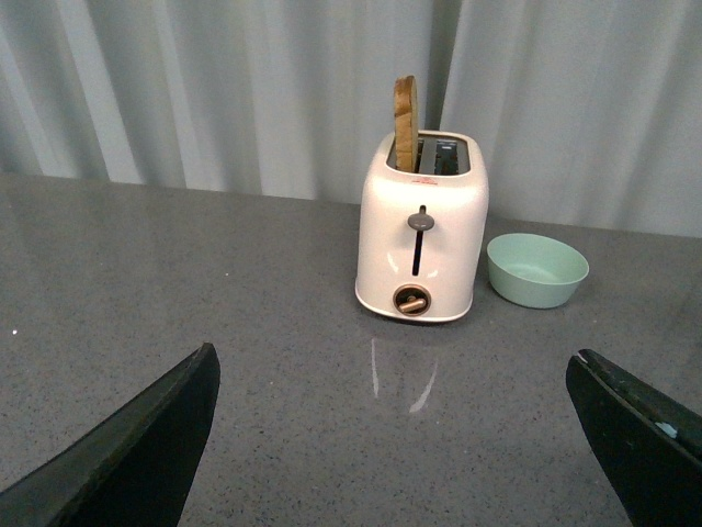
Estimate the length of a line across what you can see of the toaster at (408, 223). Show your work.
True size: about 12.1 cm
Edges: (360, 218), (482, 232)
Apparent size = sqrt((482 - 360)^2 + (232 - 218)^2) = 123 px
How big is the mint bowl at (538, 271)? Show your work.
True size: about 11.2 cm
Edges: (488, 264), (583, 278)
Apparent size = sqrt((583 - 488)^2 + (278 - 264)^2) = 96 px
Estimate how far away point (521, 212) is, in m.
0.747
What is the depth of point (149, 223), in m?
0.696
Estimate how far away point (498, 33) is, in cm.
59.3
